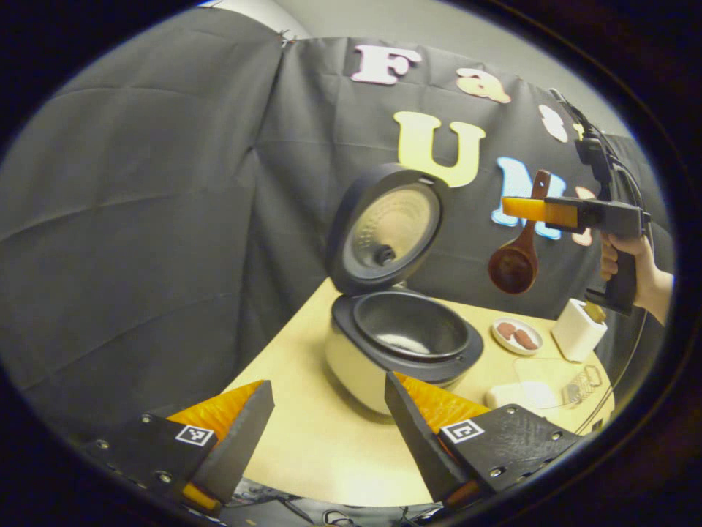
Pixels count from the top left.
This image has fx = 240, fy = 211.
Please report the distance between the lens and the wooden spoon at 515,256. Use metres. 0.300 m.
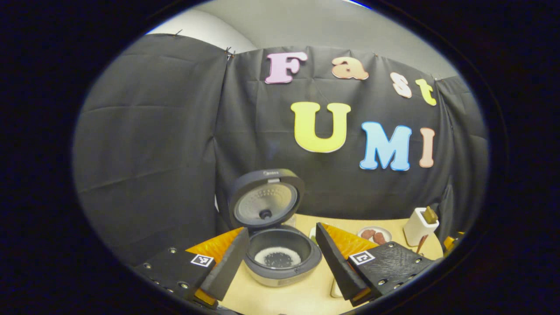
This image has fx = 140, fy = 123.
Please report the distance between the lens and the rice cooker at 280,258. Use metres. 0.395 m.
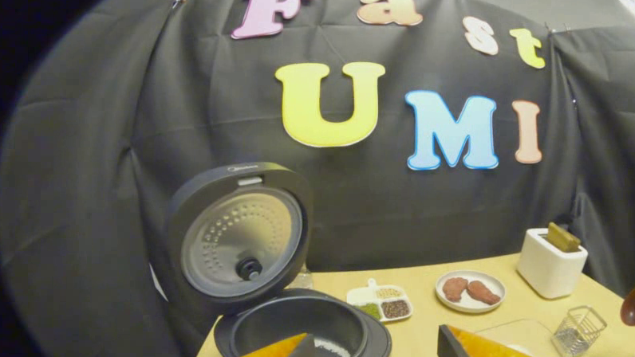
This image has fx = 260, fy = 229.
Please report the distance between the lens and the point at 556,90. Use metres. 0.767 m.
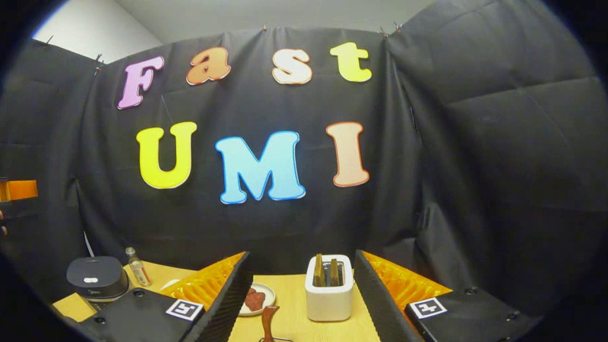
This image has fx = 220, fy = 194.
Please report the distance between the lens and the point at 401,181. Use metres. 0.930 m.
